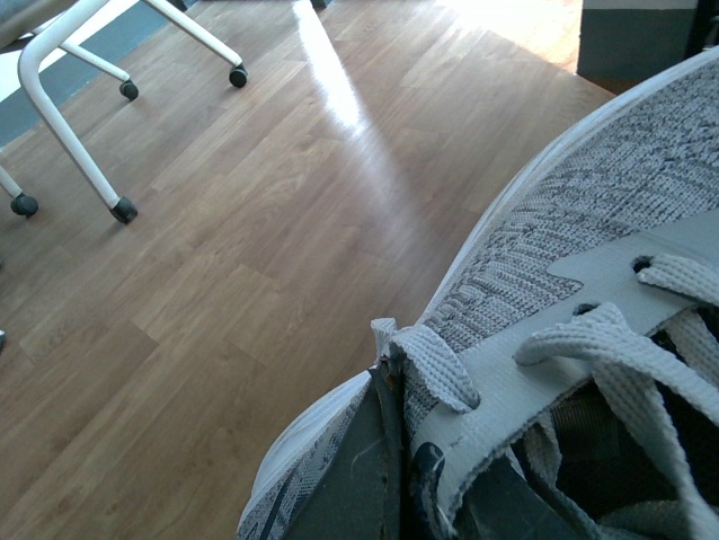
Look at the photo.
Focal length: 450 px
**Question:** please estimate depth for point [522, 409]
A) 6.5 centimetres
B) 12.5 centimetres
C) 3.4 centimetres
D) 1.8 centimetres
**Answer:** A) 6.5 centimetres

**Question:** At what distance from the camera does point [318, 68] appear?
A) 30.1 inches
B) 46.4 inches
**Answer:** B) 46.4 inches

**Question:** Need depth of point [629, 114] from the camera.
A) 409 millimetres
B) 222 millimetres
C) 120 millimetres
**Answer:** C) 120 millimetres

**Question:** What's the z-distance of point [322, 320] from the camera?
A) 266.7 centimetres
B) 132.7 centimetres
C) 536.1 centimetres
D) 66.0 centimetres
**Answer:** D) 66.0 centimetres

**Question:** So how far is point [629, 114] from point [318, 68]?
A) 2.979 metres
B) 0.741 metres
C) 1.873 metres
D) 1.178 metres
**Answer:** D) 1.178 metres

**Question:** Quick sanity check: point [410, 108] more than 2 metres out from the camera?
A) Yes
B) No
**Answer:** B) No

